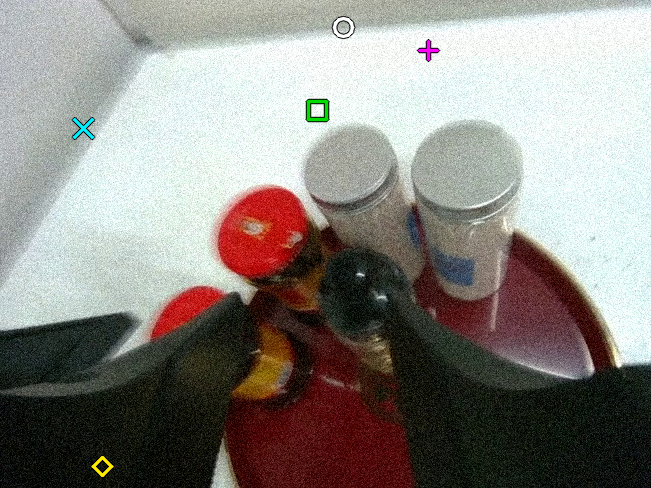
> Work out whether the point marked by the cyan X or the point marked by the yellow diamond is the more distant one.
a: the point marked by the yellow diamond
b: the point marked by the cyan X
b: the point marked by the cyan X
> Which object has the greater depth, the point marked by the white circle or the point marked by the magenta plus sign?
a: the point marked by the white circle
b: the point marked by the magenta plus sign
a: the point marked by the white circle
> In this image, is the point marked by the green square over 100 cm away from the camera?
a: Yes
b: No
b: No
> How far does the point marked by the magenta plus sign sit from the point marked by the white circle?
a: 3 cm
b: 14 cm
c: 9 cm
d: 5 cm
b: 14 cm
